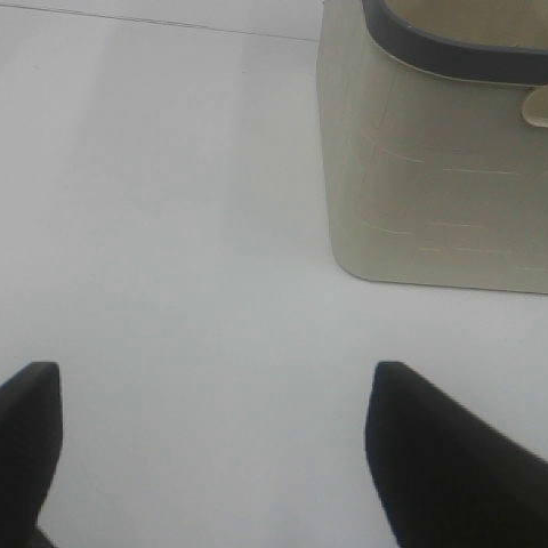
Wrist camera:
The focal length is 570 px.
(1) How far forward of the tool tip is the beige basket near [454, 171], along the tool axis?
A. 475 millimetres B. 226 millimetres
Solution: B. 226 millimetres
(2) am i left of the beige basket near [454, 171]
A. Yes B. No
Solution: A. Yes
